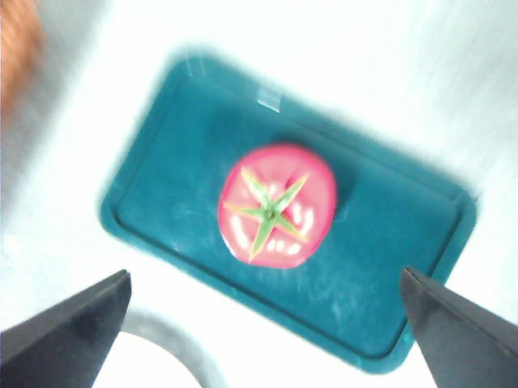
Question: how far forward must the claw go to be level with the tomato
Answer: Roughly 9.4 cm

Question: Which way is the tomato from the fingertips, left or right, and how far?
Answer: Right by 0.7 cm

